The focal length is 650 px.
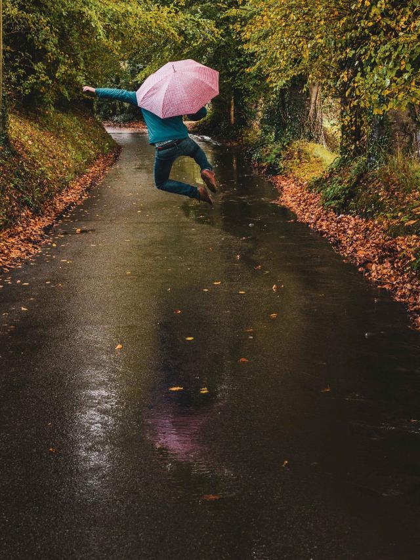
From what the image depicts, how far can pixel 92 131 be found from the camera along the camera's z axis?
98.4 feet

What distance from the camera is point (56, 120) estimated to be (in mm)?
24469

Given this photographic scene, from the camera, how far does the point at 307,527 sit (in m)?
3.59

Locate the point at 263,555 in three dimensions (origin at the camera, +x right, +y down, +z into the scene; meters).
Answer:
(0.28, 1.44, 3.37)

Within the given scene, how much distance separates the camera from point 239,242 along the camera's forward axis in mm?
11633

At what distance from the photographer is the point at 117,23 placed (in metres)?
21.8

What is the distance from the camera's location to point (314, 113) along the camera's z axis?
23.7 meters

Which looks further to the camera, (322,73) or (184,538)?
(322,73)

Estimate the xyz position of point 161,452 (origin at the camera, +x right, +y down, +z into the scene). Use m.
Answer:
(-0.34, 1.20, 4.48)

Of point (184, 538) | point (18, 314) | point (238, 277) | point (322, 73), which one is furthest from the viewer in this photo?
point (322, 73)

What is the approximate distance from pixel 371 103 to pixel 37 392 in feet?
28.0

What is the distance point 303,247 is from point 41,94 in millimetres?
14472

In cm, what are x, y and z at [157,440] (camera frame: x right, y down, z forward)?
(-38, 116, 466)

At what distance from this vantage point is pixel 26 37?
19.5m

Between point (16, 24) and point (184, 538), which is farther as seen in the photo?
point (16, 24)

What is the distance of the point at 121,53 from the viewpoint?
28141 mm

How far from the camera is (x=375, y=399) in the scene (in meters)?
5.26

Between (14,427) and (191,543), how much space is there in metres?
2.01

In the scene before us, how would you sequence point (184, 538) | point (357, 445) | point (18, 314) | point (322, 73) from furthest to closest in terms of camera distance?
point (322, 73), point (18, 314), point (357, 445), point (184, 538)

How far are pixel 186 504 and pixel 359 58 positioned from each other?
1182cm

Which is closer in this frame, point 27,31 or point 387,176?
point 387,176

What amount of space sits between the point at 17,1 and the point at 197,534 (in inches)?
683

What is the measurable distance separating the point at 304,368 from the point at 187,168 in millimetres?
18276
